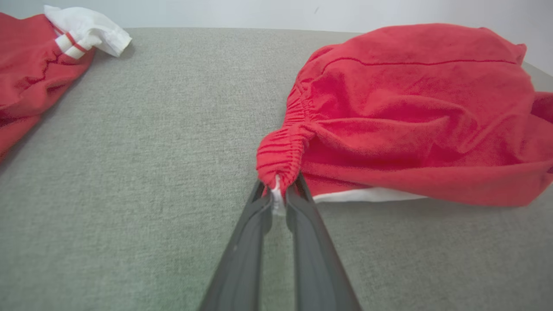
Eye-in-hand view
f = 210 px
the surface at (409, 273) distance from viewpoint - 12.0 centimeters.
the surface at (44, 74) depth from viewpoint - 16.5 centimeters.
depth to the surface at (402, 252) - 12.6 centimeters.
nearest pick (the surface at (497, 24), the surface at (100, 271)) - The surface at (100, 271).
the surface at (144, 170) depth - 13.8 centimeters.
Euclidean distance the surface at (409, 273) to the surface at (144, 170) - 17.7 centimeters.
